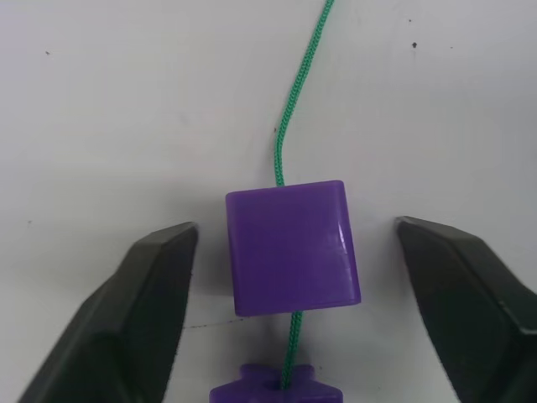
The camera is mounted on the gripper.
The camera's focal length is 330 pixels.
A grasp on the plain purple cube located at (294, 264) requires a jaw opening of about 0.031m.
